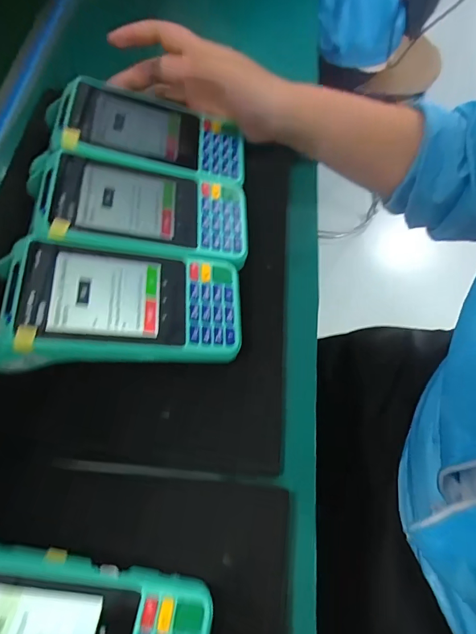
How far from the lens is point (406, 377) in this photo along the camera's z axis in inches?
17.41

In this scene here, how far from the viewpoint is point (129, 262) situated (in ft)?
0.859

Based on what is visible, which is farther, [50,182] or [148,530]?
[50,182]

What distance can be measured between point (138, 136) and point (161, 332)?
0.166m

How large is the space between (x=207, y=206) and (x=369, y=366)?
281 millimetres

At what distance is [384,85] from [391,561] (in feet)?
3.205

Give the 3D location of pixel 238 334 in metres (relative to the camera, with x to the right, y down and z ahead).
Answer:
(0.001, 0.012, 0.264)

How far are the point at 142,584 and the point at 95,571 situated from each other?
0.97 inches

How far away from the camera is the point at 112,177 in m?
0.281

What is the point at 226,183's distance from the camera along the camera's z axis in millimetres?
316

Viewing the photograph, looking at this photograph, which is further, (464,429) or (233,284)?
(233,284)

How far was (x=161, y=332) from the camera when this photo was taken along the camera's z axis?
0.249m

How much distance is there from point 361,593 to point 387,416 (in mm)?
178

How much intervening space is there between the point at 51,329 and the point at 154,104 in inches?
8.58

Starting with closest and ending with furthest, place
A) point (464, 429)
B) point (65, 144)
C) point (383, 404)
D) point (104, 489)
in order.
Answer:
1. point (464, 429)
2. point (104, 489)
3. point (65, 144)
4. point (383, 404)

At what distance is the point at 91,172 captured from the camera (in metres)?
0.278

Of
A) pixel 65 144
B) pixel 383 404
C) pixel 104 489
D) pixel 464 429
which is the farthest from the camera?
pixel 383 404

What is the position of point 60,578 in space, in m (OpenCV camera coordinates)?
(-0.087, 0.128, 0.187)

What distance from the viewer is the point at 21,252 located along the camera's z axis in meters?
0.241

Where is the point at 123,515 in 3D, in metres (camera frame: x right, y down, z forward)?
(-0.071, 0.123, 0.236)

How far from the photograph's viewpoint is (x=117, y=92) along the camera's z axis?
31.6cm

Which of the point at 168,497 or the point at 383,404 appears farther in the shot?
the point at 383,404

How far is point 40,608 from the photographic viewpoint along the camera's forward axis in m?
0.181
